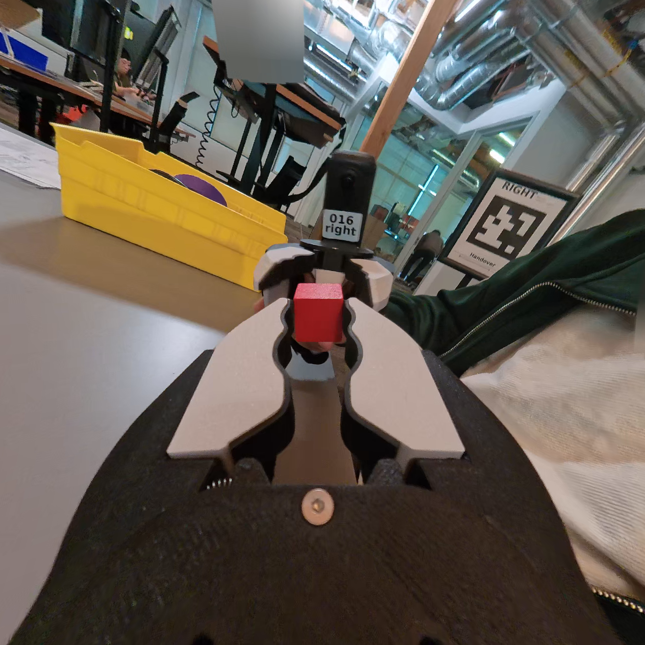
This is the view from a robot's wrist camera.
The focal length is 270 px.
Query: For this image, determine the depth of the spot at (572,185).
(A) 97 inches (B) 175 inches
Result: (A)
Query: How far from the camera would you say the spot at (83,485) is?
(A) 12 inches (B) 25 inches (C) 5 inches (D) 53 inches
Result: (C)
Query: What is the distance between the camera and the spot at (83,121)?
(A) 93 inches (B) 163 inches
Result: (A)
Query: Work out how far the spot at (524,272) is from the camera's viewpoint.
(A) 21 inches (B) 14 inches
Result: (B)
